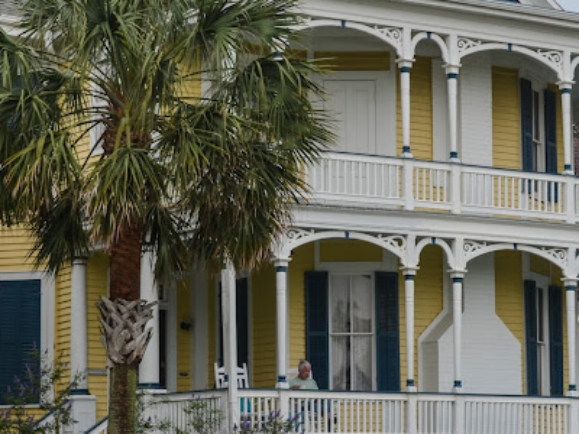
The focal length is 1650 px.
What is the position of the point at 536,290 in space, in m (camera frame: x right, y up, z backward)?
(4.24, -1.26, -28.29)

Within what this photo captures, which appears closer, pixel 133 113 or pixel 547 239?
pixel 133 113

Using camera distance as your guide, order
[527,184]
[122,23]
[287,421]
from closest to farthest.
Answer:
1. [122,23]
2. [287,421]
3. [527,184]

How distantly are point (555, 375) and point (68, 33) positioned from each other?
13.1 m

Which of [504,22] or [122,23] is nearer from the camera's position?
[122,23]

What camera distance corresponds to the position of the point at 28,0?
1919 centimetres

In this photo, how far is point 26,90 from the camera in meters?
18.7

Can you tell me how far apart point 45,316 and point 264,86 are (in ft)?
33.1

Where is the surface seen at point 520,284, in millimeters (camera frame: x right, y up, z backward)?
(3908, -1139, -27871)

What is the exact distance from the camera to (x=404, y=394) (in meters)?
23.9

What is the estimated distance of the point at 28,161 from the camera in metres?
17.8

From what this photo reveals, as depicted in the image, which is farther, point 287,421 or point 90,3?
point 287,421

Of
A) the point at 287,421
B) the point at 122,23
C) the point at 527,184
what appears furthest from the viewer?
the point at 527,184

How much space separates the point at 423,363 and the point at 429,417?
7.60 ft

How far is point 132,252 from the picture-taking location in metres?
18.3

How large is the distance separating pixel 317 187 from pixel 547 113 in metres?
6.72

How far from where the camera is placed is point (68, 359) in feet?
87.5

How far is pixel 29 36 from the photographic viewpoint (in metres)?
19.7

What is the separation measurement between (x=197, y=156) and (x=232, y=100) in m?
1.43

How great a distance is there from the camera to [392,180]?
2467cm

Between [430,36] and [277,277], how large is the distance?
4714mm

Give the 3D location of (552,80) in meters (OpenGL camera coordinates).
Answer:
(4.54, 2.37, -28.50)

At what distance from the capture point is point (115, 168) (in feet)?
57.3
